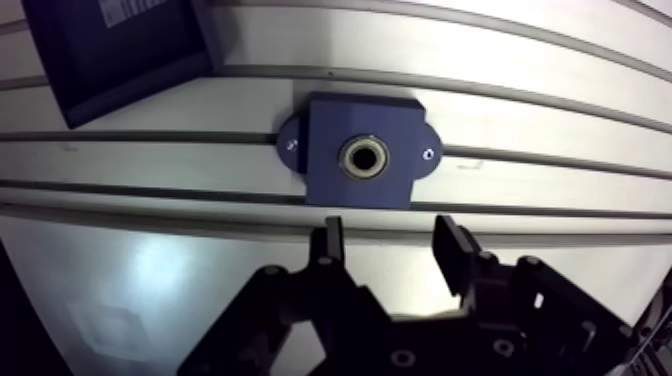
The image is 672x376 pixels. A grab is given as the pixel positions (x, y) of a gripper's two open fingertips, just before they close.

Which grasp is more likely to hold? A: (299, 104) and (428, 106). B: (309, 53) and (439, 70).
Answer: A

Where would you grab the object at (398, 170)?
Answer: [[297, 144], [423, 151]]

